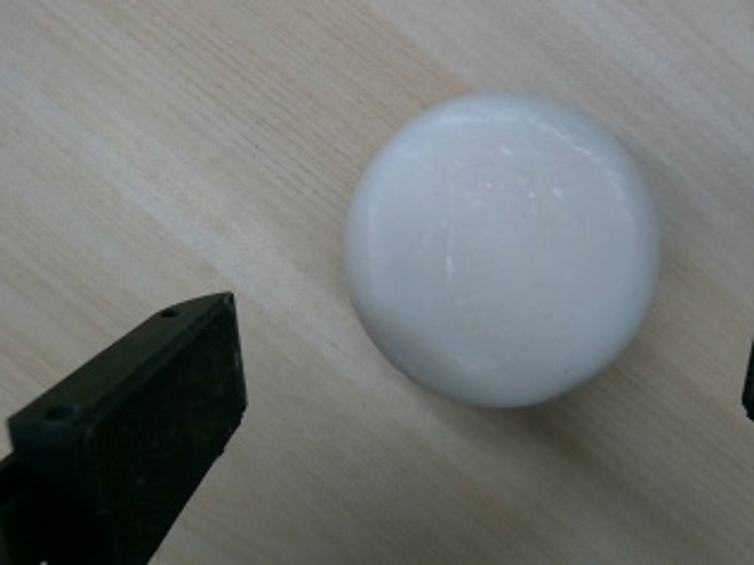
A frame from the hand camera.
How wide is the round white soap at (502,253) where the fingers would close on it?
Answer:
roughly 6.1 cm
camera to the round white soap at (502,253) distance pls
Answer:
roughly 10.0 cm
